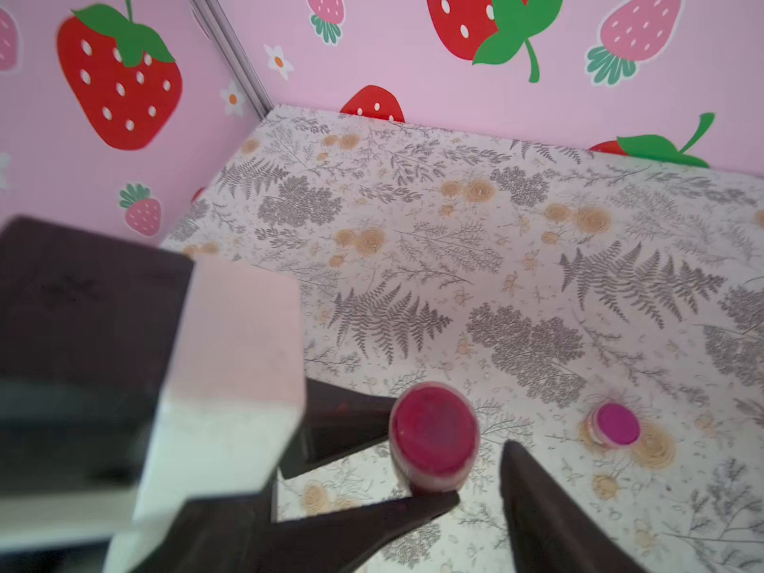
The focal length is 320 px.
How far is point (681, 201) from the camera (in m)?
0.394
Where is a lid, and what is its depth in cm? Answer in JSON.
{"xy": [619, 424], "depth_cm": 27.7}
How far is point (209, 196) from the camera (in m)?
0.607
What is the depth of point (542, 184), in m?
0.453
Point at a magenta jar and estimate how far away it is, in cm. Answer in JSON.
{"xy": [434, 430], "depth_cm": 10.7}
